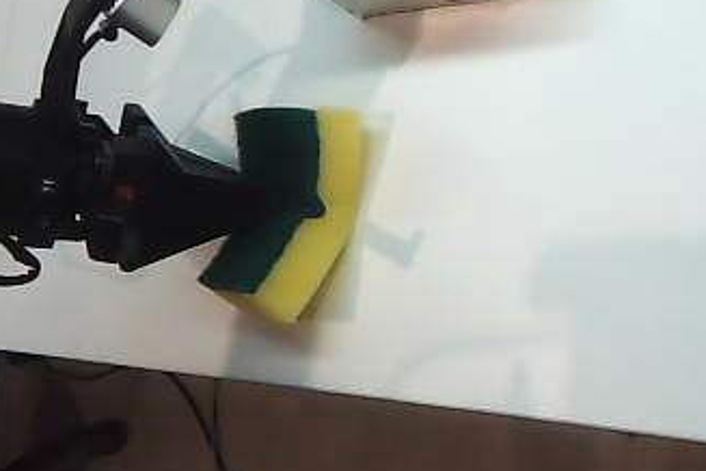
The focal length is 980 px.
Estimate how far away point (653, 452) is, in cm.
118.2
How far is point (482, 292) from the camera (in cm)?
40.6
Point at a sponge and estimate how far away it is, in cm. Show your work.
Pixel: (307, 154)
Endpoints: (264, 315), (308, 110)
Apparent span = √((308 - 264)² + (315 - 110)²) = 210 px
Actual span ≈ 9.9 cm
Depth = focal length × actual span / apparent span = 980 × 9.9 / 210 = 46.2 cm
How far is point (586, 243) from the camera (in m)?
0.38
